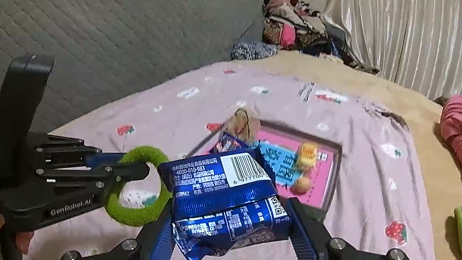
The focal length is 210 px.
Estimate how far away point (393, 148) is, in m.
0.519
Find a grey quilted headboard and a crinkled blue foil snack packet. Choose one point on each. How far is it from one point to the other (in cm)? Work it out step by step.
Grey quilted headboard: at (121, 30), depth ≈ 67.7 cm
Crinkled blue foil snack packet: at (225, 202), depth ≈ 10.2 cm
Gap across the image ≈ 66.4 cm
Depth gap = 67.7 - 10.2 = 57.5 cm
Distance = sqrt(gap across the image^2 + depth gap^2) = sqrt(66.4^2 + 57.5^2) = 87.8 cm
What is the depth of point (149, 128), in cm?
56.1
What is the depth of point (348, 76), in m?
1.149
